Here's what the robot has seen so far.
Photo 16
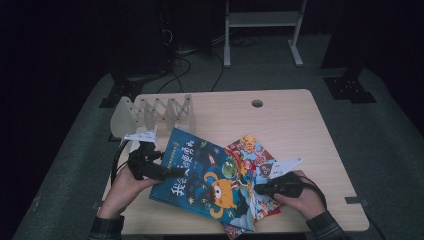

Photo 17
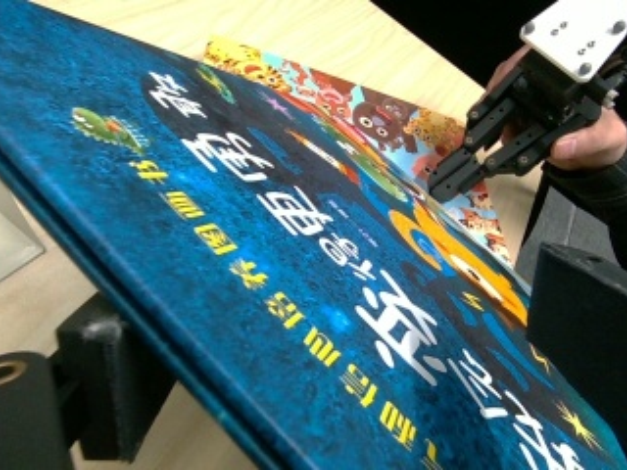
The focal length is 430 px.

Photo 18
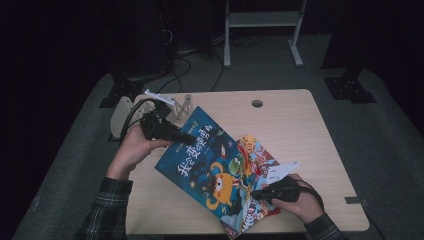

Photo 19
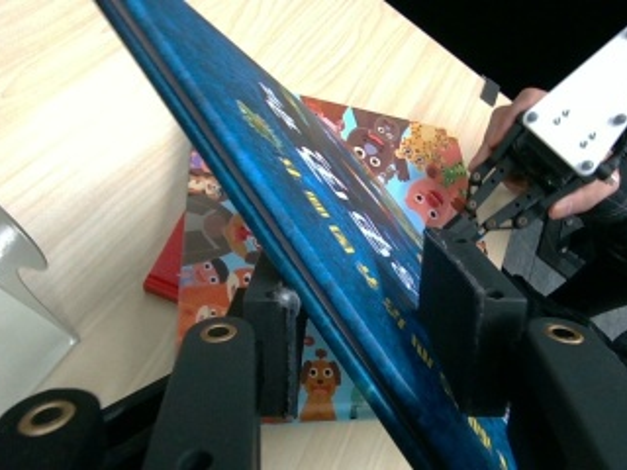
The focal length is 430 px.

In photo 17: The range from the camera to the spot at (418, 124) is 15.4 inches.
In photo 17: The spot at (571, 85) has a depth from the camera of 10.8 inches.
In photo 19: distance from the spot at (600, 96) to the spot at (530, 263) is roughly 50.3 inches
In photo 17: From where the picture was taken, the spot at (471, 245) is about 11.1 inches away.
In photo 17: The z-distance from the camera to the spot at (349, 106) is 14.5 inches.
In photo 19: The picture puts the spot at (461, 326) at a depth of 3.1 inches.
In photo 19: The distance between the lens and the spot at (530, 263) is 54.9 inches.
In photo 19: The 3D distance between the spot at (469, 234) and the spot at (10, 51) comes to 14.7 inches.
